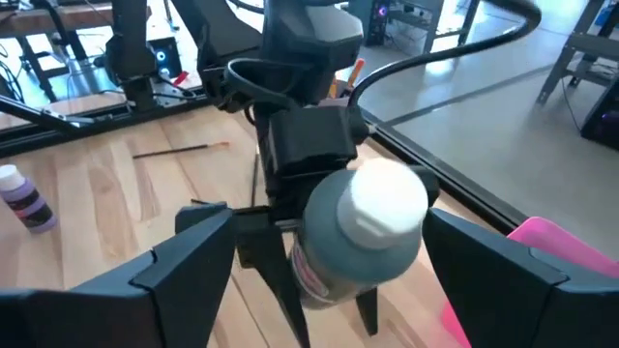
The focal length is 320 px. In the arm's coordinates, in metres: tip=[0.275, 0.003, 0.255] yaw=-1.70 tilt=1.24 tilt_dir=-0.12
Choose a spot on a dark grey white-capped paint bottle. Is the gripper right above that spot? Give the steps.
Dark grey white-capped paint bottle: pixel (353, 237)
Going straight down, the gripper lands at: (337, 231)
Gap right in the image ≈ 0.005 m
Gap up in the image ≈ -0.002 m
Image right, in the arm's axes = (cos(yaw), sin(yaw)) = (cos(-1.70), sin(-1.70)) = (-0.129, -0.992)
Image up, in the arm's axes = (-sin(yaw), cos(yaw)) = (0.992, -0.129)
Move = gap right · image right + gap up · image up = 0.005 · (-0.129, -0.992) + (-0.002) · (0.992, -0.129) = (-0.003, -0.005) m
Goal = tip + move = (0.275, 0.003) + (-0.003, -0.005) = (0.272, -0.002) m
Length of the move = √((-0.003)² + (-0.005)²) = 0.006 m
Lined up (within 0.02 m)? 0.006 < 0.02, so yes
